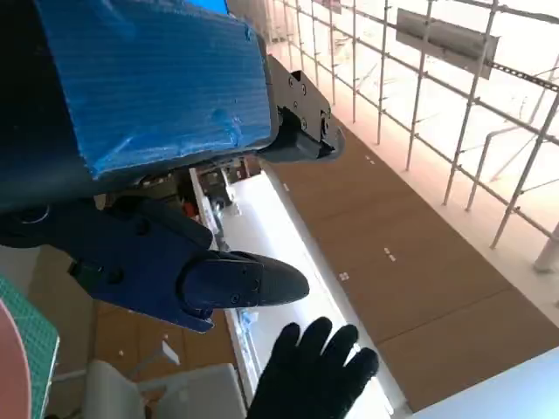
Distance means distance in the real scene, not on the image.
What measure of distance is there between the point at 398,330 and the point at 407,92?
271.2 centimetres

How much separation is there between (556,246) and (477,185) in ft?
2.797

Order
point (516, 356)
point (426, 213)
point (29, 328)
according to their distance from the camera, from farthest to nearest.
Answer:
point (426, 213)
point (516, 356)
point (29, 328)

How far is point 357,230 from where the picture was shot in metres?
2.832

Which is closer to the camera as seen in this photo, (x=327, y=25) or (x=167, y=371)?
(x=167, y=371)

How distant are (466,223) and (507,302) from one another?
0.867 meters

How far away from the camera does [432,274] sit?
2.437m

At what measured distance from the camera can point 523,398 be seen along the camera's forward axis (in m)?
0.931

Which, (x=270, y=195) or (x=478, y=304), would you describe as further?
(x=270, y=195)

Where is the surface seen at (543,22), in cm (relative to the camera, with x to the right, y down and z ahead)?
(191.0, -136.5, 245.0)

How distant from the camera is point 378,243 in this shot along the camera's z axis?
270.5 centimetres

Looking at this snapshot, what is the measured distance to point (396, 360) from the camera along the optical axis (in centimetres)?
208.3

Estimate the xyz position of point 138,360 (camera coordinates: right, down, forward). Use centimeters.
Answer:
(-86.8, 92.6, 210.9)

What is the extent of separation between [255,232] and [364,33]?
9.465ft

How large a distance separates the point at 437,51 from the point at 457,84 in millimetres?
366

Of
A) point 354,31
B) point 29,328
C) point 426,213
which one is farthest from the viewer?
point 354,31

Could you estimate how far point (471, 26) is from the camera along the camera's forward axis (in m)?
2.940

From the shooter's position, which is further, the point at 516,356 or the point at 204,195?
the point at 204,195

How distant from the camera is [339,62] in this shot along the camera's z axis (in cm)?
471.9

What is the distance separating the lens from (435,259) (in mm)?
2519

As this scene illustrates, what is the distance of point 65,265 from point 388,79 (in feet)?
12.272

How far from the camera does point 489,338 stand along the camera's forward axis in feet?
6.818

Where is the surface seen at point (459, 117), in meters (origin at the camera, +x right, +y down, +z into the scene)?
(1.744, -0.908, 3.267)
